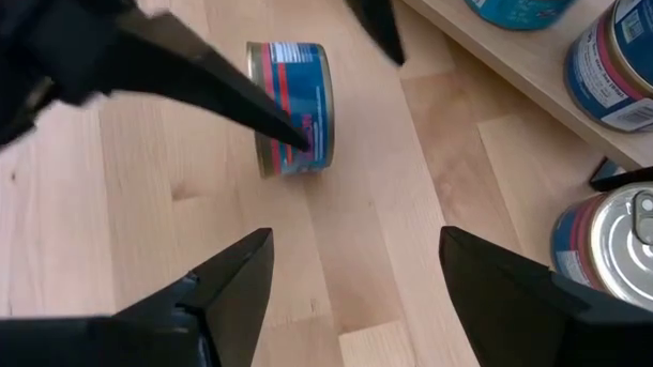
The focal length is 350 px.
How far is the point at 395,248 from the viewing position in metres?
0.246

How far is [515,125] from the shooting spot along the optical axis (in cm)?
27.0

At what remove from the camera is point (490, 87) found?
0.277 meters

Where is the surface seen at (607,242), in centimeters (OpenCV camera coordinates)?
(16.8, 3.5, 20.8)

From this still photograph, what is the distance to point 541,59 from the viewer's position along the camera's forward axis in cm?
23.5

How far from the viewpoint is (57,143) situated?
0.259m

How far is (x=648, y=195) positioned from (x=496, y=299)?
0.211 meters

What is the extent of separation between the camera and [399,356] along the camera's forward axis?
0.751 ft

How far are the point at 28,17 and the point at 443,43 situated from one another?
0.272 meters

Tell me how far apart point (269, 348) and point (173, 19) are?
0.199 meters

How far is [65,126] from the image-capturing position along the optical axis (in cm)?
26.2

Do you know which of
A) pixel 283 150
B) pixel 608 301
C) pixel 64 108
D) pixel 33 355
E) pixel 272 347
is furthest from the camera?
pixel 64 108

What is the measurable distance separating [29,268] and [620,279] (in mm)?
378

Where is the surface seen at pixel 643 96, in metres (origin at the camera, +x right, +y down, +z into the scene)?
(0.171, -0.047, 0.188)

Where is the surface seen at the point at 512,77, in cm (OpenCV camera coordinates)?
(12.7, -7.3, 23.8)

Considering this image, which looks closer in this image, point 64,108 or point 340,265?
point 340,265

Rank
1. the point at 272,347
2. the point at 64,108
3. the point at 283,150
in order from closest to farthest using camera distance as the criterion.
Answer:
the point at 283,150
the point at 272,347
the point at 64,108

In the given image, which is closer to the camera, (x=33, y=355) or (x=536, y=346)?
(x=33, y=355)

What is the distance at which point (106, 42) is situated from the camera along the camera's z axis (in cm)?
9.4

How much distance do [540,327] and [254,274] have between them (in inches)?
2.38

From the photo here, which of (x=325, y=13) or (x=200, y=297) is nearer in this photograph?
(x=200, y=297)

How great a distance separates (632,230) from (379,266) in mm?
154

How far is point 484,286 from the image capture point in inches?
3.33
